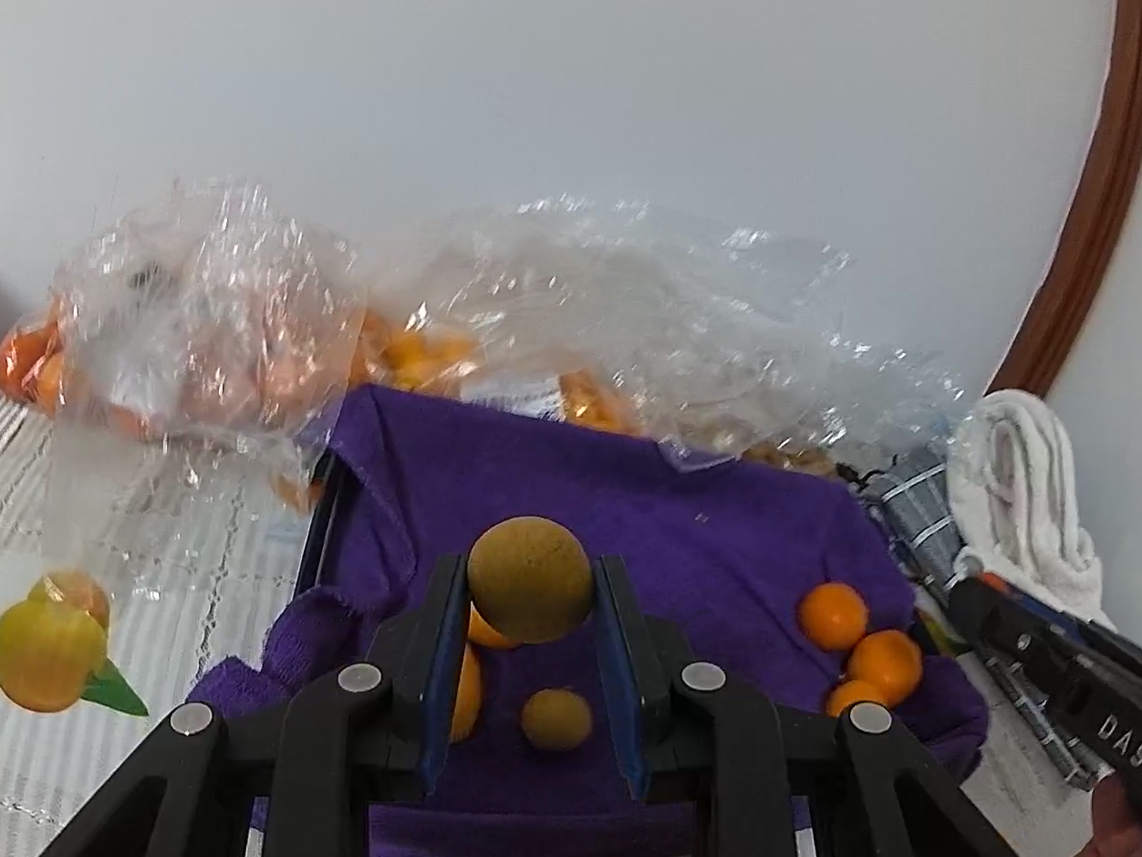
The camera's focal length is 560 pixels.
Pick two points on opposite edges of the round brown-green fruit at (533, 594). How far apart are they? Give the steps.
Real span ≈ 2.8 cm
Opposite edges: (518, 516), (543, 643)
Span in the image = √((543 − 518)² + (643 − 516)²) = 129 px
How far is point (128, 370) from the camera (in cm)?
22.0
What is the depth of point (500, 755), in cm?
17.8
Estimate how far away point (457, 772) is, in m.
0.167
